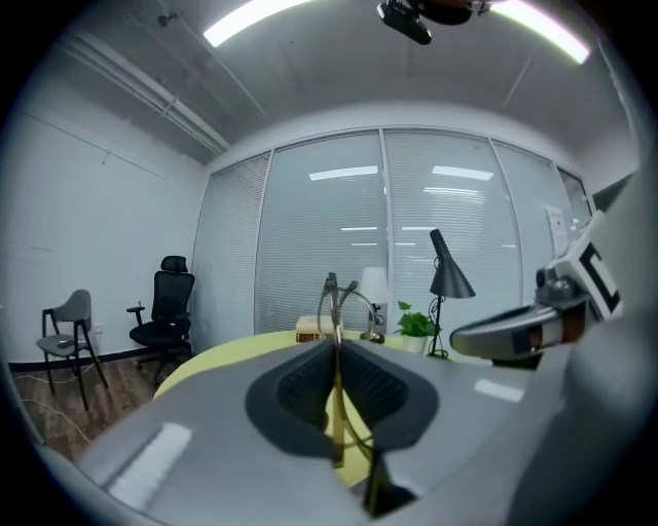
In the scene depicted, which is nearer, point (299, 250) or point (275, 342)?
point (275, 342)

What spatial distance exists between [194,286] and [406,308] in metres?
2.203

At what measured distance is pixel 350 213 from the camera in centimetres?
111.9

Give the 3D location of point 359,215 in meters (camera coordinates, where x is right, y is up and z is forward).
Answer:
(0.196, 0.341, 1.100)

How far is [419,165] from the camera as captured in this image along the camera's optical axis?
3.340 ft

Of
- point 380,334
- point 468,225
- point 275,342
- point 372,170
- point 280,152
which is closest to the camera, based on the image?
point 275,342

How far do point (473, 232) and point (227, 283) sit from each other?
7.032ft

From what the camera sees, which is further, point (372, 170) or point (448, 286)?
point (372, 170)

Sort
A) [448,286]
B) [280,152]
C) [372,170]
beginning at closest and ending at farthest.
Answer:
1. [448,286]
2. [372,170]
3. [280,152]

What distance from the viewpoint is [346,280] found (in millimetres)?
1068

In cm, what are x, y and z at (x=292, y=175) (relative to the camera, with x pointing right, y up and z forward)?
(-37.1, 80.3, 130.0)

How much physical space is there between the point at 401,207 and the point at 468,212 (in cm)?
51.9

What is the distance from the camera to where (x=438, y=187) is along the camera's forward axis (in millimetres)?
968

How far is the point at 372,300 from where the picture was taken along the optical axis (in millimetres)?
716

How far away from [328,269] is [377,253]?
36.7 cm

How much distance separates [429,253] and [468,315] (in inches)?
20.60

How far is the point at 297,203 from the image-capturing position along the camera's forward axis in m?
1.241

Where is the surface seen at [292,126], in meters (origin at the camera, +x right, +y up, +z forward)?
(-0.455, 1.535, 1.399)

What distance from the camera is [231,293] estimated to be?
52.25 inches

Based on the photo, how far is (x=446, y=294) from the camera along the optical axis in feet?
1.225

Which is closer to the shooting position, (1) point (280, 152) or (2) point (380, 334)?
(2) point (380, 334)

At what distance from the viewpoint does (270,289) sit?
3.974 ft

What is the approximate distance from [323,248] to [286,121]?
5.537ft
